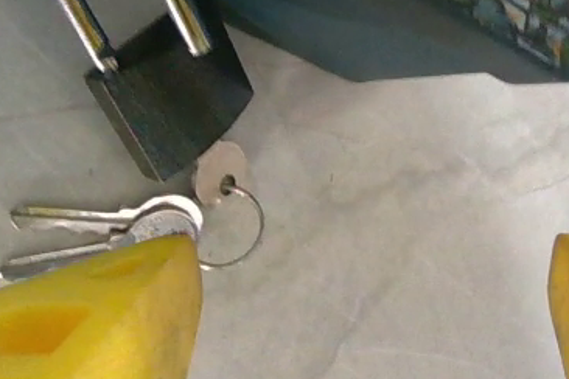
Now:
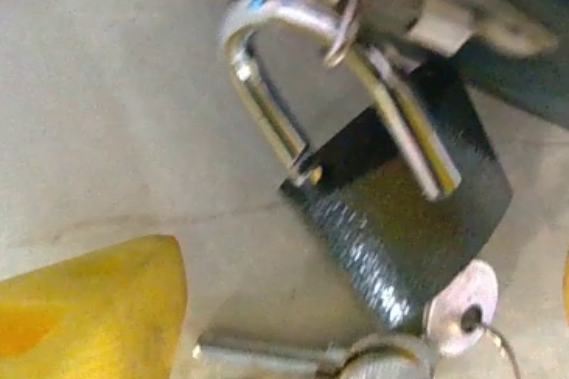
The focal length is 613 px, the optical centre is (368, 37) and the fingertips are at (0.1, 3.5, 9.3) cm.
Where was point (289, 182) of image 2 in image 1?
[94, 70]
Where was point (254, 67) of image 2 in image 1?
out of view
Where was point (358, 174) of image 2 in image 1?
[143, 60]
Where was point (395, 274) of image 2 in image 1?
[172, 139]
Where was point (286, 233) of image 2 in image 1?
[82, 127]
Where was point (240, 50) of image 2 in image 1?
out of view
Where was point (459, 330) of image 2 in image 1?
[219, 192]
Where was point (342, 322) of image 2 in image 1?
[129, 192]
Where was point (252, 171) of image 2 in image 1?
[54, 81]
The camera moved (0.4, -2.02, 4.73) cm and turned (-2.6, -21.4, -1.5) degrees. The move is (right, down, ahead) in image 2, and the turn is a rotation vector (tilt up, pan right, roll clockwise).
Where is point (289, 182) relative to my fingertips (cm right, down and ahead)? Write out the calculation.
Same point in image 1: (94, 70)
Lens distortion: small
Without the rotation = (94, 70) rotated by (2.6, 21.4, 1.5) degrees = (339, 37)
Disparity in y = 37 − 182 = -145 px
Pixels from centre = 37 − 37 = 0 px
Depth = (focal length × move down − pixels from centre × move ahead) / disparity = (613 × (-2.02) − 0 × 4.73) / (-145) = (-1238.26 − 0) / (-145) = -1238.26 / (-145) = 8.5 cm
Right of the camera = (x − centre x) × depth / focal length = (289 − 368) × 8.5 / 613 = -1.1 cm
Down from the camera = (y − centre y) × depth / focal length = (182 − 37) × 8.5 / 613 = 2.0 cm
From the fingertips = (right, down, depth) − fingertips = (-1.1, 2.0, 8.5) − (0.1, 3.5, 9.3) = (-1.2, -1.5, -0.8) cm
Between the fingers? maybe
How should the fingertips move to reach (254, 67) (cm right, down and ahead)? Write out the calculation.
Same point in image 1: out of view, so can't triangulate
Depth ≈ 7.6 cm
Right of the camera = (x − centre x) × depth / focal length = (254 − 368) × 7.6 / 613 = -1.4 cm
Down from the camera = (y − centre y) × depth / focal length = (67 − 37) × 7.6 / 613 = 0.4 cm
From the fingertips = (right, down, depth) − fingertips = (-1.4, 0.4, 7.6) − (0.1, 3.5, 9.3) = (-1.5, -3.1, -1.7) cm
Between the fingers? no
